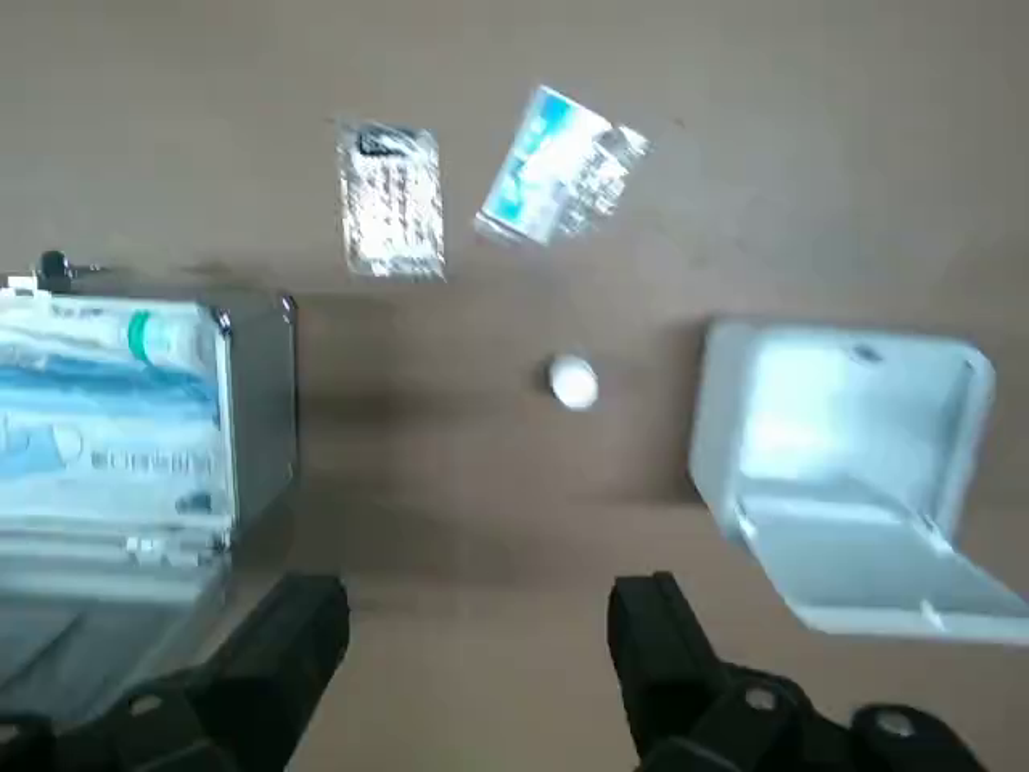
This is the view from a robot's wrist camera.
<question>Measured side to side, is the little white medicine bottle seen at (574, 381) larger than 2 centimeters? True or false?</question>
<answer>true</answer>
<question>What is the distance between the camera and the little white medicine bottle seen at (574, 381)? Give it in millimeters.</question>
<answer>455 millimeters</answer>
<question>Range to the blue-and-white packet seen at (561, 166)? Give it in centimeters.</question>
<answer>47.4 centimeters</answer>
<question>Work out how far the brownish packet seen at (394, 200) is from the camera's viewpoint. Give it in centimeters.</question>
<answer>48.2 centimeters</answer>
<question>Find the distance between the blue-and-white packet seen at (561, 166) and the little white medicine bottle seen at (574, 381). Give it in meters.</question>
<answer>0.166 meters</answer>
